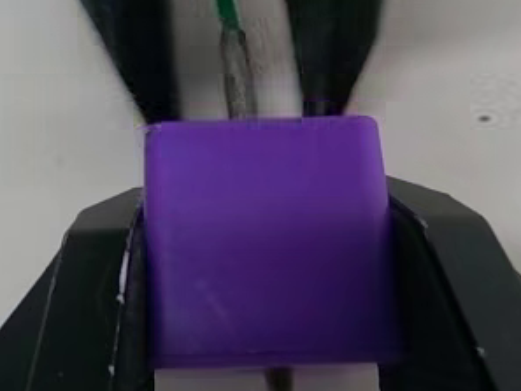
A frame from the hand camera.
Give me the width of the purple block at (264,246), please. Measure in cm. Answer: Around 2.8 centimetres.
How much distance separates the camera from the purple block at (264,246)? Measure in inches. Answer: Around 3.1 inches.
